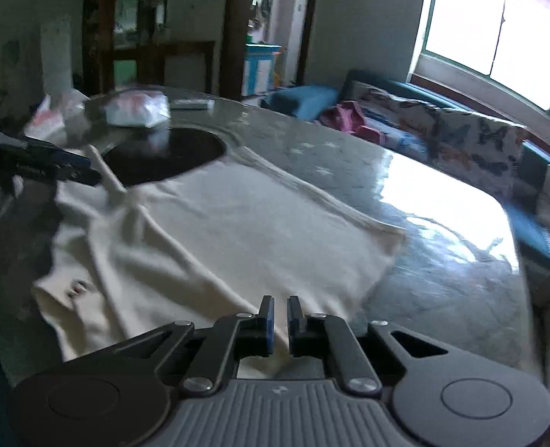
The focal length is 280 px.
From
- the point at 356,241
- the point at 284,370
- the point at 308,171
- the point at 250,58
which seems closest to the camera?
the point at 284,370

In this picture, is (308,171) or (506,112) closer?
(308,171)

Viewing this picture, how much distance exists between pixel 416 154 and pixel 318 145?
122.5 cm

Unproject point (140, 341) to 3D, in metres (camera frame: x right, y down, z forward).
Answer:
(-0.043, 0.037, 0.077)

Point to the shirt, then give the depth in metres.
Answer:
[242, 230], 0.294 metres

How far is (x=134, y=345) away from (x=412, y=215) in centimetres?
38.7

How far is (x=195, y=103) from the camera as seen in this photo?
0.65m

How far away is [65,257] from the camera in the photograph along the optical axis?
22.8cm

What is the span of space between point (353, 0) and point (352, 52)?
43.9 cm

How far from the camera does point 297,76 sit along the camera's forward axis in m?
2.10

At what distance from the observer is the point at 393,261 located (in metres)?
0.29

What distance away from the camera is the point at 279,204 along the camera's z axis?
338 millimetres

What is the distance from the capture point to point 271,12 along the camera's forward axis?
3.48 meters

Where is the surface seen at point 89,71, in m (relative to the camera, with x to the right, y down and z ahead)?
(-3.121, -2.583, 3.443)

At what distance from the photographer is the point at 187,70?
8.233 feet

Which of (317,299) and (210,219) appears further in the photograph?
(210,219)

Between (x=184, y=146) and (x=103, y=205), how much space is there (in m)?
0.21

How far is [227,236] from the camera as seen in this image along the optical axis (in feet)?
0.94
